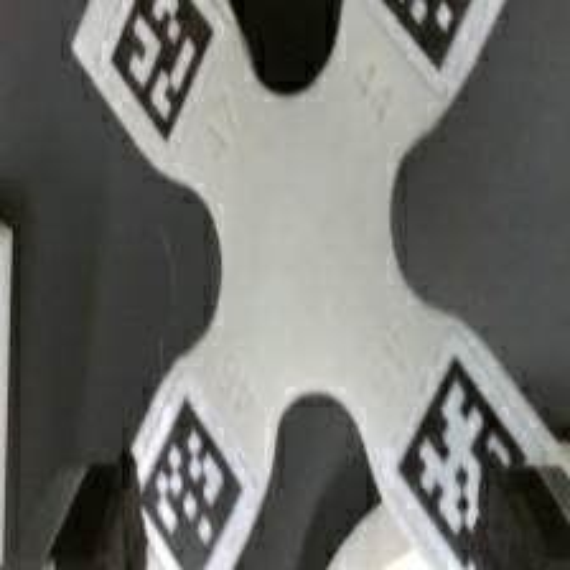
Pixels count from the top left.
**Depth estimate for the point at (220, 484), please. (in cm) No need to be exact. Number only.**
10

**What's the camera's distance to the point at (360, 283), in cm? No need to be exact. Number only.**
9

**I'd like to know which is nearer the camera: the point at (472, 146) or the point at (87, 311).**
point at (472, 146)

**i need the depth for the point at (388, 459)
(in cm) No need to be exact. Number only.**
9

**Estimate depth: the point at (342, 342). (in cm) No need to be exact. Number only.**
9

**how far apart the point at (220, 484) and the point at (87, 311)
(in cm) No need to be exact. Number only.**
9

